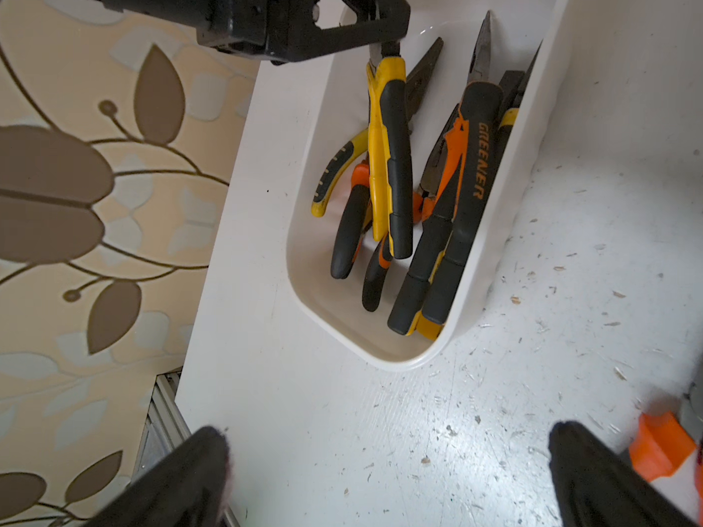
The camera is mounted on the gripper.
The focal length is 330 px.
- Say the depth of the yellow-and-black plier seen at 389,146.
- It's about 19cm away.
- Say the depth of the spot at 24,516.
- It's about 57cm away.
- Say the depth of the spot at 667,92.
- It's about 16cm away.
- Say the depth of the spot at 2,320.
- It's about 45cm away.
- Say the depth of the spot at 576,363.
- It's about 18cm away.
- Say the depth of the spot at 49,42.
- It's about 39cm away.
